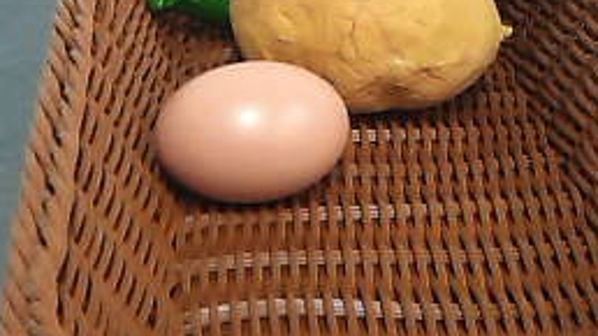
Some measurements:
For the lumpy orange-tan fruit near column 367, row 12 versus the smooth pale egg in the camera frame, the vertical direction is up.
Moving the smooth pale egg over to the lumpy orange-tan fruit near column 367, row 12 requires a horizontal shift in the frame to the right.
